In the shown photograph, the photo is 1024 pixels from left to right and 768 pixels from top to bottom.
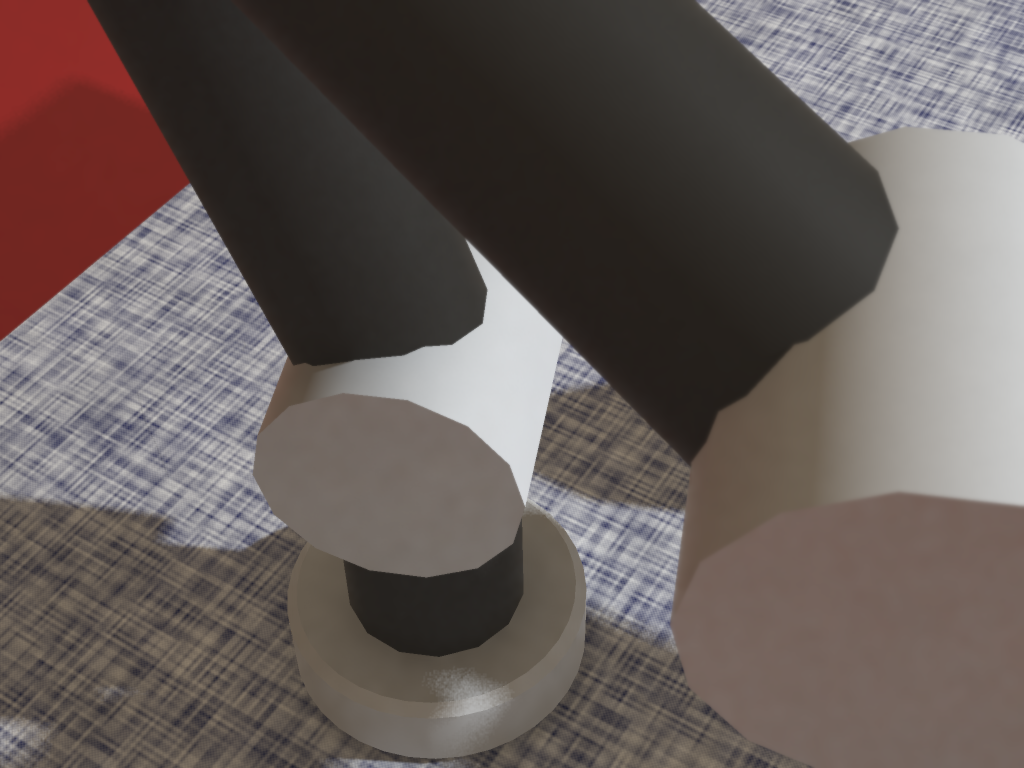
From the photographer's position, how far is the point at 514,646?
0.595m

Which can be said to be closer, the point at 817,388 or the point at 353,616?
the point at 817,388

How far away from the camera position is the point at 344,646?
0.596 m

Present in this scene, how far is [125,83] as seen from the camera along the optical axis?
192.8 centimetres

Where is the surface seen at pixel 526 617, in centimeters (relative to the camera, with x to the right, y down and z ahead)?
(0.5, 8.6, 60.4)

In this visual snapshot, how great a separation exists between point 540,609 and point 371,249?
19.5 centimetres

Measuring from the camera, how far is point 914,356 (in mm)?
273

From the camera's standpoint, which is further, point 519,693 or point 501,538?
point 519,693

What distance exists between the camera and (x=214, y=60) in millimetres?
416

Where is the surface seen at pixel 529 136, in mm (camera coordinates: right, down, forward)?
(3, -46, 301)

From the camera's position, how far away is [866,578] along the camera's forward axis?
26.9cm

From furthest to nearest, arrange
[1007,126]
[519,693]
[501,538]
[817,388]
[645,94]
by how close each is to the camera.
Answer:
1. [1007,126]
2. [519,693]
3. [501,538]
4. [645,94]
5. [817,388]

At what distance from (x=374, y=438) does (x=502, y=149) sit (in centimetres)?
19.8

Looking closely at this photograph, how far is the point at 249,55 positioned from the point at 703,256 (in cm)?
17.2

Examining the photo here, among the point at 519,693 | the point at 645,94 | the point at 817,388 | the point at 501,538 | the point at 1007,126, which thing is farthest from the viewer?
the point at 1007,126

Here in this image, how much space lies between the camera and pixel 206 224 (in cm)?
81.6

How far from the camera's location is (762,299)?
0.288 meters

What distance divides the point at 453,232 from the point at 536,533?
17.7 cm

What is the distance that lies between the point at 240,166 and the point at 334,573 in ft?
0.732

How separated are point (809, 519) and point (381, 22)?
0.126m

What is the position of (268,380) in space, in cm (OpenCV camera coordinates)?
(-11.0, -0.2, 74.0)

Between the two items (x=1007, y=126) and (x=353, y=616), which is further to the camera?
(x=1007, y=126)

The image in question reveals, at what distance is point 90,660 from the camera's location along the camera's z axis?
636 mm
